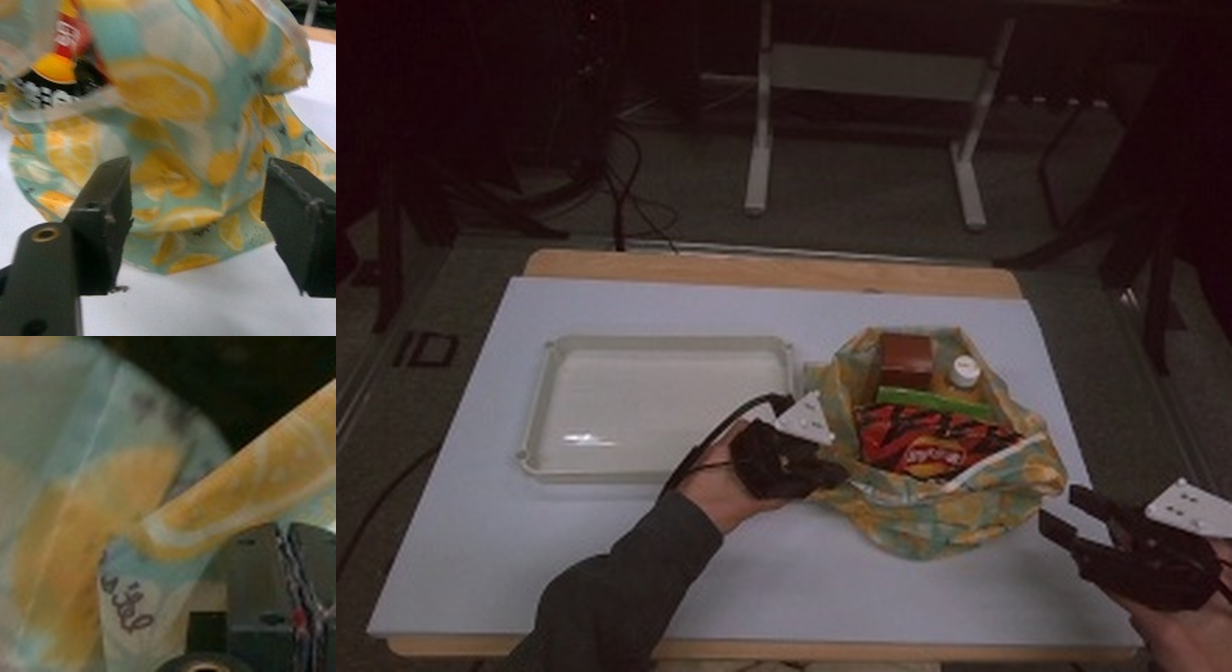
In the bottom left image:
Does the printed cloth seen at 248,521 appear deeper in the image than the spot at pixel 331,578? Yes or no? yes
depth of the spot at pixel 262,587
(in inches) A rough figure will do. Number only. 3
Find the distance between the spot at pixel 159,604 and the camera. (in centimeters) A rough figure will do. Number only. 12
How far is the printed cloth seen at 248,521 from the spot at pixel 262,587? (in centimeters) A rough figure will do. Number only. 3
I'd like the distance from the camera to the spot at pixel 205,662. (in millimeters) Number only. 73
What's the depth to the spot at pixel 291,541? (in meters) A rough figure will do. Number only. 0.11
